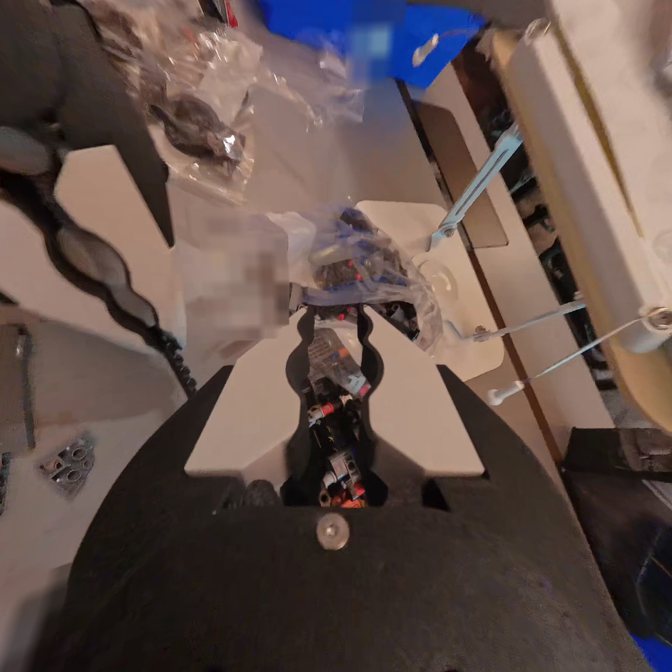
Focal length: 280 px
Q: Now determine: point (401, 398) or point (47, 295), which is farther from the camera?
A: Point (47, 295)
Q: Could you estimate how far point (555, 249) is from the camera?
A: 39.6 inches
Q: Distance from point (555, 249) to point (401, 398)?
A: 49.0 inches
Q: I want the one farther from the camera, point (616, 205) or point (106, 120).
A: Point (616, 205)
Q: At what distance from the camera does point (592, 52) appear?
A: 6.4 inches
